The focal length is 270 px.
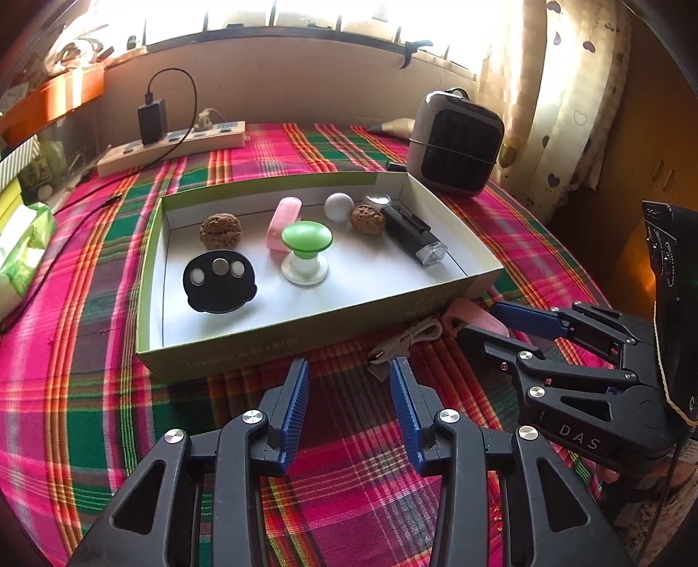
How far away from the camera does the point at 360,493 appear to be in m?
0.106

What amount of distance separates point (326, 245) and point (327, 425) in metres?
0.106

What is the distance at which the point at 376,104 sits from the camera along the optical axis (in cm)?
50.7

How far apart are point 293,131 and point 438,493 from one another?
0.521 m

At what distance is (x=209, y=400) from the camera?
0.122 m

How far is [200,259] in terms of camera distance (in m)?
0.147

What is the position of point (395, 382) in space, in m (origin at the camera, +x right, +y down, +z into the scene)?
(0.019, 0.035, 0.106)

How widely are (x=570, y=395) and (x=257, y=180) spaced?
0.825 ft

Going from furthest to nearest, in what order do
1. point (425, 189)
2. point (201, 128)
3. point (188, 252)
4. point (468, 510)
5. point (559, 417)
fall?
point (201, 128) → point (425, 189) → point (188, 252) → point (559, 417) → point (468, 510)

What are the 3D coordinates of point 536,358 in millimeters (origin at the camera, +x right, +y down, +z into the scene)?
(93, 30, 107)

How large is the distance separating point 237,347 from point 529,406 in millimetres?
133

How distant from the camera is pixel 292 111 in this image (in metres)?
0.472

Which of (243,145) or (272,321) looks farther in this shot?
(243,145)

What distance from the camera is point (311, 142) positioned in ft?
1.247

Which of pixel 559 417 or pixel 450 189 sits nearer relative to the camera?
pixel 559 417

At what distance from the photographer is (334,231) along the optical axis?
226 millimetres

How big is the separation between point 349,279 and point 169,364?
0.428 ft

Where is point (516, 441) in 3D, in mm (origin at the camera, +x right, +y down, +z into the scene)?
(51, 44, 62)

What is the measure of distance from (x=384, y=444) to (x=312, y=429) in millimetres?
39

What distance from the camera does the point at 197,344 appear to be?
104 millimetres

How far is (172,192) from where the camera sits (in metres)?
0.237

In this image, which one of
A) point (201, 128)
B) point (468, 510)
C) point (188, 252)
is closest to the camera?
point (468, 510)

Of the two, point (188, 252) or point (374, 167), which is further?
point (374, 167)
